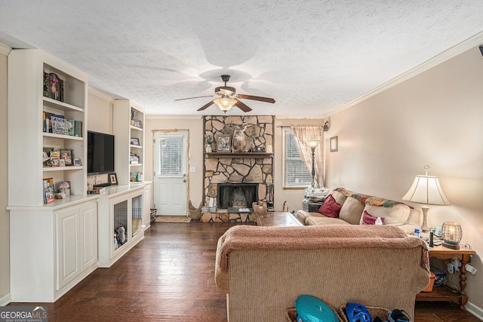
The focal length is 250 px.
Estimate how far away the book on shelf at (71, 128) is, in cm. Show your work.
Edges: (70, 119), (70, 135)
Physical size ≈ 19.1 cm
Apparent size = 135 - 119 = 16 px
Depth = focal length * physical size / apparent size = 250 * 19.1 / 16 = 298.4 cm
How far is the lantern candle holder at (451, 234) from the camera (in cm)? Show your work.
Edges: (451, 222), (452, 249)
Physical size ≈ 24.4 cm
Apparent size = sqrt((452 - 451)^2 + (249 - 222)^2) = 27 px
Depth = focal length * physical size / apparent size = 250 * 24.4 / 27 = 225.9 cm
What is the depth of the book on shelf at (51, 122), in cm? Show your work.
Edges: (42, 117), (64, 117)
Physical size ≈ 23.0 cm
Apparent size = 64 - 42 = 22 px
Depth = focal length * physical size / apparent size = 250 * 23.0 / 22 = 261.4 cm
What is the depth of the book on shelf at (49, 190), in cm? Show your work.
Edges: (47, 178), (49, 203)
Physical size ≈ 26.5 cm
Apparent size = sqrt((49 - 47)^2 + (203 - 178)^2) = 25 px
Depth = focal length * physical size / apparent size = 250 * 26.5 / 25 = 265.0 cm
